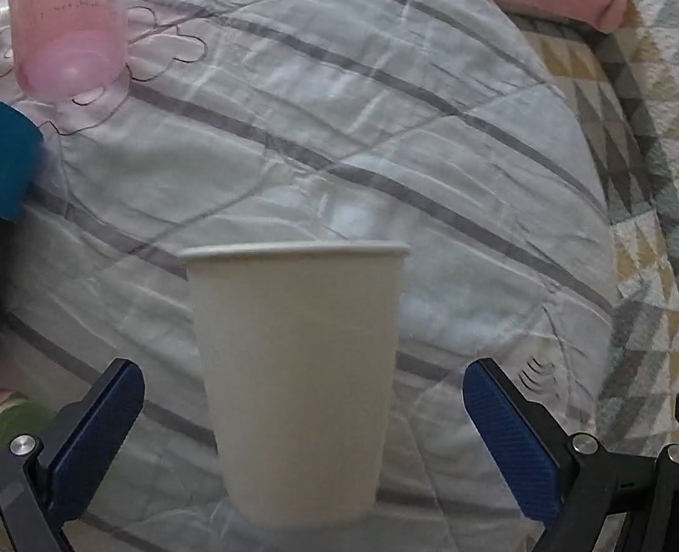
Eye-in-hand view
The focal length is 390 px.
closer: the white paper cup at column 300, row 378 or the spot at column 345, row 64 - the white paper cup at column 300, row 378
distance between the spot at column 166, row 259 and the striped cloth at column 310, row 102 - 9.7 centimetres
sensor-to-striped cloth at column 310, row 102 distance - 16.9 centimetres
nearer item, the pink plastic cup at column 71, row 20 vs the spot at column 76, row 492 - the spot at column 76, row 492
